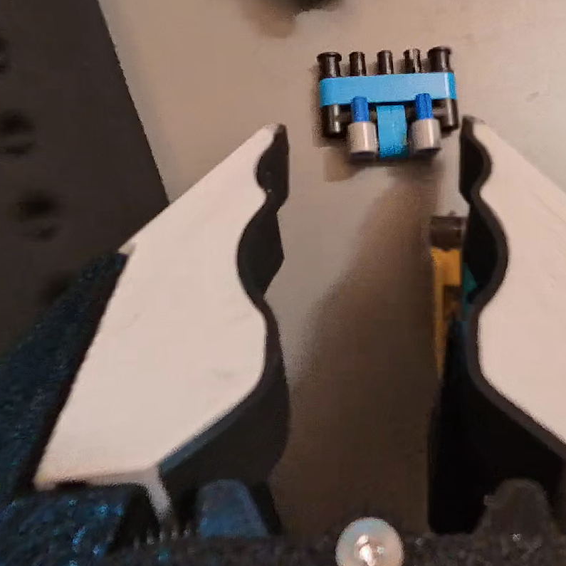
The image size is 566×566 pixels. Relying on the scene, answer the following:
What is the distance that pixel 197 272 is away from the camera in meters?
0.092

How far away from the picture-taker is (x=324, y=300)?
0.528ft

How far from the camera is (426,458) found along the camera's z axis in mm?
158

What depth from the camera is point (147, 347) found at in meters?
0.082

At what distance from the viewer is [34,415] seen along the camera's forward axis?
77mm

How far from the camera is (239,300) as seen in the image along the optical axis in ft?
0.285

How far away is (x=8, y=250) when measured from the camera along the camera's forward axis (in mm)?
145

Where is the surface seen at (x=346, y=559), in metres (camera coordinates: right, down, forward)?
(0.006, 0.024, 0.057)

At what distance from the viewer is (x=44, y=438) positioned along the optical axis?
0.074 meters

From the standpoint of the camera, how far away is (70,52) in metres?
0.151
